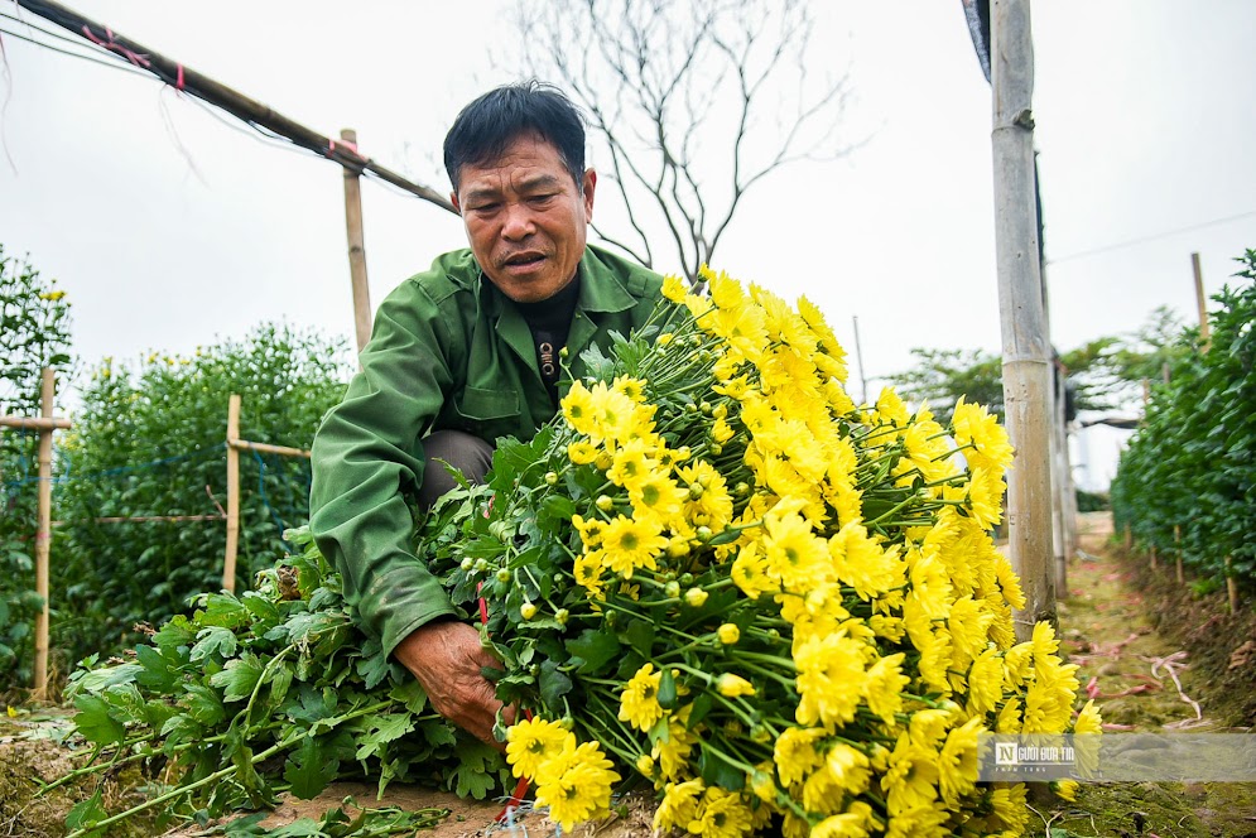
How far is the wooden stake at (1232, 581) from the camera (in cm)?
443.4
